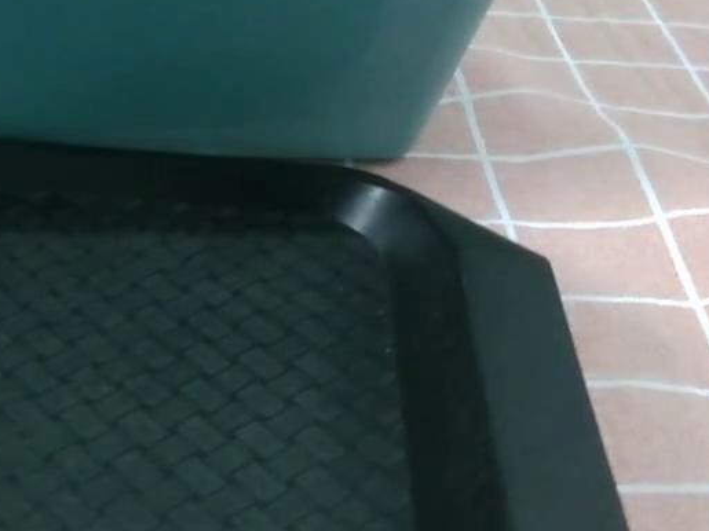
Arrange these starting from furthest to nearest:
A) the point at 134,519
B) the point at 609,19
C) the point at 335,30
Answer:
the point at 609,19 > the point at 335,30 > the point at 134,519

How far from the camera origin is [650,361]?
0.377 m

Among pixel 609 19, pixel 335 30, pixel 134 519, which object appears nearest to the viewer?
pixel 134 519

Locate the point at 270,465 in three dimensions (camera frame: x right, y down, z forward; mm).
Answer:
(-21, 50, 309)

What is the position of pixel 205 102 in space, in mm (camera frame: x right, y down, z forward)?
(-48, -54, 409)

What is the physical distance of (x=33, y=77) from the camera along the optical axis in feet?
1.273

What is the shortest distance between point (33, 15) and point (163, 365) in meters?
0.117

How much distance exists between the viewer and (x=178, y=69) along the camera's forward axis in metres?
0.395

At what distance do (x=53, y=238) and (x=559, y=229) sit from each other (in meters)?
0.168

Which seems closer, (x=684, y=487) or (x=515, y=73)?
(x=684, y=487)

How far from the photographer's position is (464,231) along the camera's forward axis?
1.186ft

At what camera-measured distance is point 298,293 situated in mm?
369

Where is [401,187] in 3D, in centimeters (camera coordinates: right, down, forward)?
(1.4, -2.4, 39.9)

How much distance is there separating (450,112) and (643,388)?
6.19 inches

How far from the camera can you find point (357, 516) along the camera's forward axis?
0.984 feet

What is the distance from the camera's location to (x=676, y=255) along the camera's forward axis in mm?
424

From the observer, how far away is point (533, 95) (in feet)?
1.654

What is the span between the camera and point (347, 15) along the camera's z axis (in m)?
0.388

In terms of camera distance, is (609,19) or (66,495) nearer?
(66,495)

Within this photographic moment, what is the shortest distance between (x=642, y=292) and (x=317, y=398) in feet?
0.409

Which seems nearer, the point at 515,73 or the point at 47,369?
the point at 47,369

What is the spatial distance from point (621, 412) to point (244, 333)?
106 mm

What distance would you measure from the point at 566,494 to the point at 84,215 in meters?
0.181
